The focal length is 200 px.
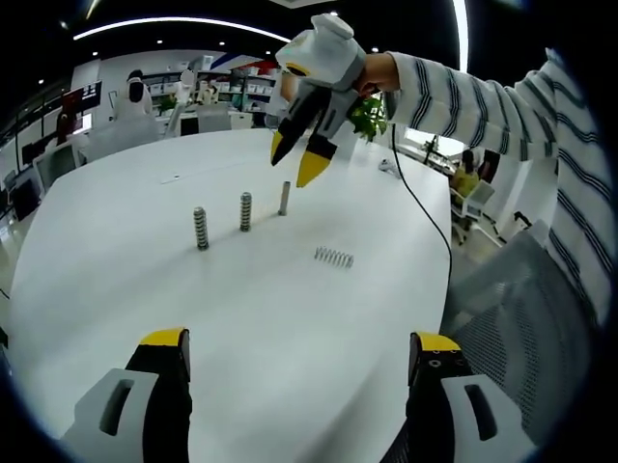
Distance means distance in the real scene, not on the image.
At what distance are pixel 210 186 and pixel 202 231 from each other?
0.693ft

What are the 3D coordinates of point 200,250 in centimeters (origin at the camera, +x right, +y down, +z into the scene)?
(-13.7, 1.4, 24.5)

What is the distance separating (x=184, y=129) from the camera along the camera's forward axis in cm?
224.0

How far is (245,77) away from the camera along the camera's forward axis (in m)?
3.269

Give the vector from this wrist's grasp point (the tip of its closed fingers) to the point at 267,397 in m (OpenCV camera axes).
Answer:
(-0.033, 0.069, 0.011)

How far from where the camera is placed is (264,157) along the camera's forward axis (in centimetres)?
62.0

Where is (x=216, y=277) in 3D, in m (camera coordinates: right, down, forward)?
(-0.101, 0.043, 0.217)

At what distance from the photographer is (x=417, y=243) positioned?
14.37 inches

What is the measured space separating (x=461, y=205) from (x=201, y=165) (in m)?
2.665

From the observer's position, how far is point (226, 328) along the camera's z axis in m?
0.170

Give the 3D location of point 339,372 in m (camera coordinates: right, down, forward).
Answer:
(0.031, 0.120, 0.155)

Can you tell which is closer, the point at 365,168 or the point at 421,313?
the point at 421,313

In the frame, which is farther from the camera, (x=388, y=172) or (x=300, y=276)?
(x=388, y=172)

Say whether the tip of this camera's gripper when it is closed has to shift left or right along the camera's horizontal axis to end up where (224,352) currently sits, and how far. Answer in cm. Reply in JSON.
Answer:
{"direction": "left", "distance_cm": 7.4}

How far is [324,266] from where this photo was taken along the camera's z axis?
0.875 feet

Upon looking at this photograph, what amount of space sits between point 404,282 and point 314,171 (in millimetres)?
198

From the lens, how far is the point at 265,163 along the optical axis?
571mm

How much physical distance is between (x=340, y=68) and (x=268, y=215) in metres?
0.252

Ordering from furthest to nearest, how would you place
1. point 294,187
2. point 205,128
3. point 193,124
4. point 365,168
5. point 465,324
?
point 193,124 > point 205,128 > point 365,168 > point 294,187 > point 465,324

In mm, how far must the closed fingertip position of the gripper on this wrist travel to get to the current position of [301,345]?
70

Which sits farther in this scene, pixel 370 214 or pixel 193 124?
pixel 193 124

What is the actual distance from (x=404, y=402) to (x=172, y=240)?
1.118ft

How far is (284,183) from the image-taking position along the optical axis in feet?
1.038

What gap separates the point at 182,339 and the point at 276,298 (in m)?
0.133

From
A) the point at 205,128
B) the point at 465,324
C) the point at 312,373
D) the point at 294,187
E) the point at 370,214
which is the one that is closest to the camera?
the point at 312,373

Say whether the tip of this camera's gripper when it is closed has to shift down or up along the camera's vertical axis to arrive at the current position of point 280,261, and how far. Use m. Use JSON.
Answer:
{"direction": "up", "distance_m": 0.031}

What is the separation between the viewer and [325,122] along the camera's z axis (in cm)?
19.6
